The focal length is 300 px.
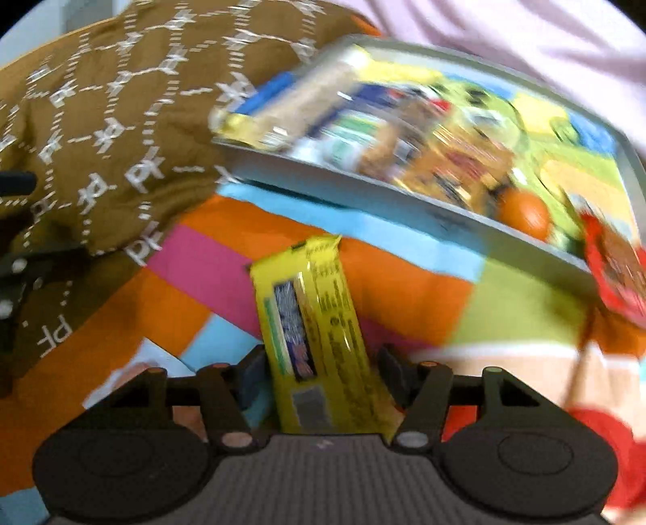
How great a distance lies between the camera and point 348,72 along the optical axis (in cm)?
22.4

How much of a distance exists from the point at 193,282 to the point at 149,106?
195 millimetres

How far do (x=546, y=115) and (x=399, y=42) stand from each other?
0.199 meters

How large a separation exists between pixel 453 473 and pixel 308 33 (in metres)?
0.357

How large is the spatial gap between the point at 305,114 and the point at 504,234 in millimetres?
157

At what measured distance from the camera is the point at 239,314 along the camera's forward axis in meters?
0.172

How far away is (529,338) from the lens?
0.469 ft

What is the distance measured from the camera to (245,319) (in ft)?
0.557

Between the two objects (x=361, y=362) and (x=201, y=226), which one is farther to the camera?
(x=201, y=226)

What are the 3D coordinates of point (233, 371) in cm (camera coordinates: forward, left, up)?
(10.0, 3.3, -3.2)

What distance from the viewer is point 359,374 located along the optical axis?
5.42 inches

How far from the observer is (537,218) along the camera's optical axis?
0.136 m

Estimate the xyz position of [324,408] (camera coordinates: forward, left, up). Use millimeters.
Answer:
(131, 1, -59)

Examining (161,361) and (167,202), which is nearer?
(161,361)

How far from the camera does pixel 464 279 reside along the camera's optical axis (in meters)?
0.163

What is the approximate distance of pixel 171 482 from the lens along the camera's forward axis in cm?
3.8

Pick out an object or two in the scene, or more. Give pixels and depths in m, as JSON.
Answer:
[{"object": "striped multicolour cloth", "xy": [403, 275], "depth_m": 0.172}, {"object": "orange", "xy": [525, 213], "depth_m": 0.140}]

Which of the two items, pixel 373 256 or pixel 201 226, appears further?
pixel 201 226
